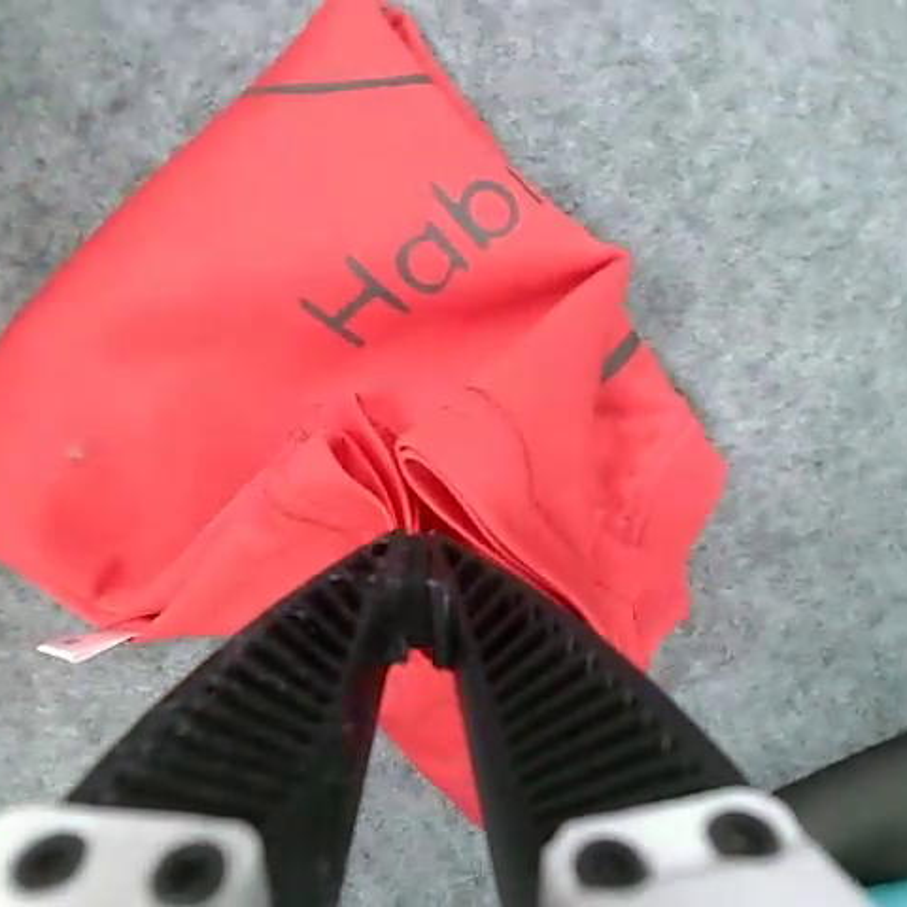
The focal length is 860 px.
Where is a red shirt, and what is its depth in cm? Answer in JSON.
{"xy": [335, 335], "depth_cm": 18.1}
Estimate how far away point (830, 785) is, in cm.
25.8
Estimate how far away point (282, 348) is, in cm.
18.1
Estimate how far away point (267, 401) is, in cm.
18.6
